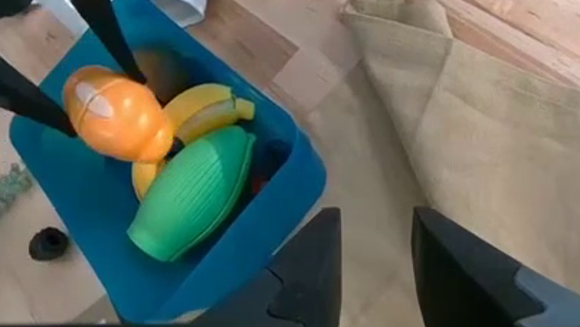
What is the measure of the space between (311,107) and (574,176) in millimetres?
161

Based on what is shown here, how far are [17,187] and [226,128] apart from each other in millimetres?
204

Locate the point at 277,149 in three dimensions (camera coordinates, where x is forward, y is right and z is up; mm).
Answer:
(291, -7, 9)

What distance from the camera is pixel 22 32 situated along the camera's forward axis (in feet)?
1.504

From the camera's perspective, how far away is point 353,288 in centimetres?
26.3

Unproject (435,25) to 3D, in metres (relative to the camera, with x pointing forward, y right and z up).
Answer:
(0.271, 0.088, 0.083)

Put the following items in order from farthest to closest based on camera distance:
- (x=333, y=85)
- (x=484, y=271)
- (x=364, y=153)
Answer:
(x=333, y=85) > (x=364, y=153) > (x=484, y=271)

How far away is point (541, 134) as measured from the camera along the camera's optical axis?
0.793 ft

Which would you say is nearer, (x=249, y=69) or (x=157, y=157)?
(x=157, y=157)

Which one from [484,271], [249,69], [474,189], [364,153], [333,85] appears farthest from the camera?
[249,69]

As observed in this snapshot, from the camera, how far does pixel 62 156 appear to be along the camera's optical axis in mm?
330

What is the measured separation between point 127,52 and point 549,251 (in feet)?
0.808

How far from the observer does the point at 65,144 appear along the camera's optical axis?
0.337 metres

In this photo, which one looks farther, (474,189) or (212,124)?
(212,124)

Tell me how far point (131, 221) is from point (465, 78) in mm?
225

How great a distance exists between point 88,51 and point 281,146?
0.149m

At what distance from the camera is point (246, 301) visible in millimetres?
65

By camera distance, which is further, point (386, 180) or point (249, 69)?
point (249, 69)

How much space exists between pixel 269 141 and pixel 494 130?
133 millimetres

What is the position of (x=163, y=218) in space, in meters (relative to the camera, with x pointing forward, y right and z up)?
(0.272, -0.070, -0.030)

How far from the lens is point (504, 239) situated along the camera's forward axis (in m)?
0.233

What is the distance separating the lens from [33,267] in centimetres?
36.3

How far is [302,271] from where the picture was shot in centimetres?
7.4
